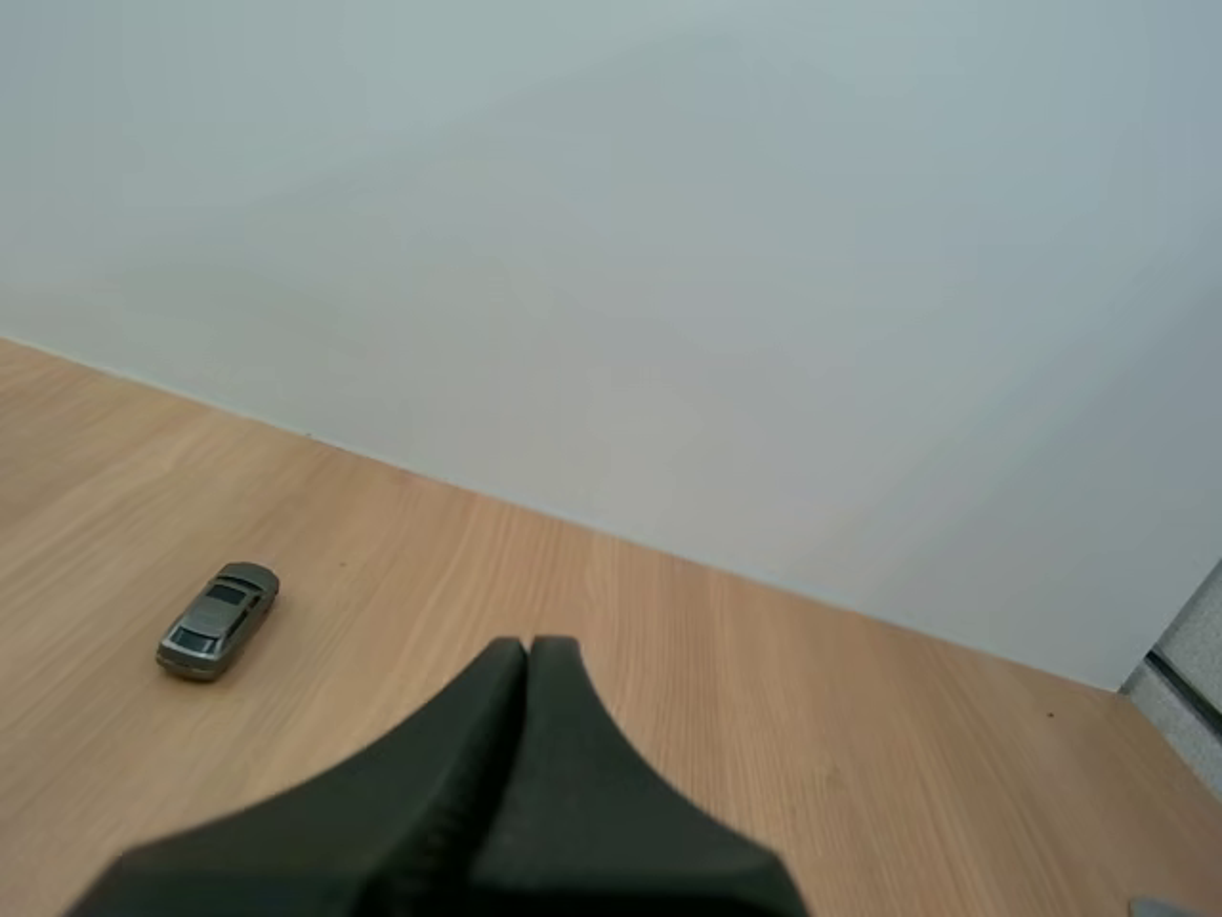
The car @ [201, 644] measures 0.027m across.
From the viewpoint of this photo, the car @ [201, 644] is 0.292m away.
